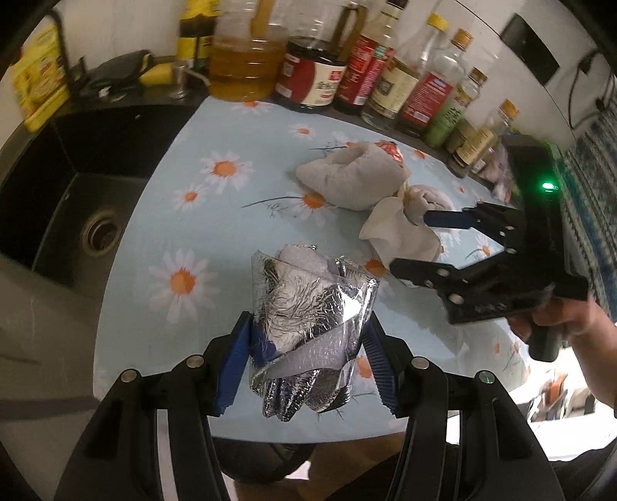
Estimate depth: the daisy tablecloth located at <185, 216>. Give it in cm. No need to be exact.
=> 21cm
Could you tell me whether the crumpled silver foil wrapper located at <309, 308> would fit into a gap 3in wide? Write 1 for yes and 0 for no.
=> 1
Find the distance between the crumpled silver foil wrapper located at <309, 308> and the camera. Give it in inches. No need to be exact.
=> 4in
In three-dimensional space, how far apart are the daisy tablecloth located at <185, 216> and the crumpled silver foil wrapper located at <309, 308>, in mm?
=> 174mm
